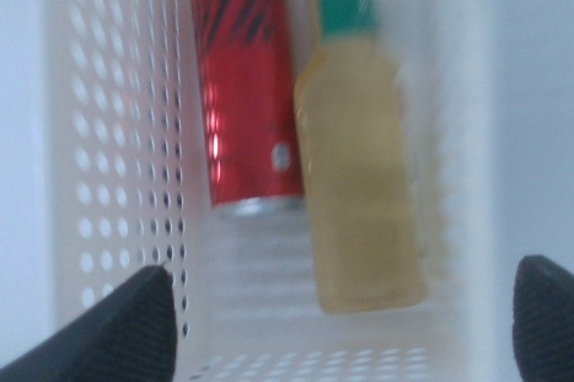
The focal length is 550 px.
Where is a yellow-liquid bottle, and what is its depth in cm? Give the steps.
Position in the image: (359, 186)
Opposite edges: (299, 154), (403, 140)
Size in pixels = sqrt((403 - 299)^2 + (154 - 140)^2) = 105 px
Actual size ≈ 5.3 cm
Depth = focal length * actual size / size in pixels = 550 * 5.3 / 105 = 27.8 cm
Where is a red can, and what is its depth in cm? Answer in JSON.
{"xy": [243, 86], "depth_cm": 28.7}
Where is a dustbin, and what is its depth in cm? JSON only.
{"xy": [116, 124], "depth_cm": 27.9}
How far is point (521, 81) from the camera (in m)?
0.349
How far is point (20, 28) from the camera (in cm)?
35.5
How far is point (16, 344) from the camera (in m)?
0.347
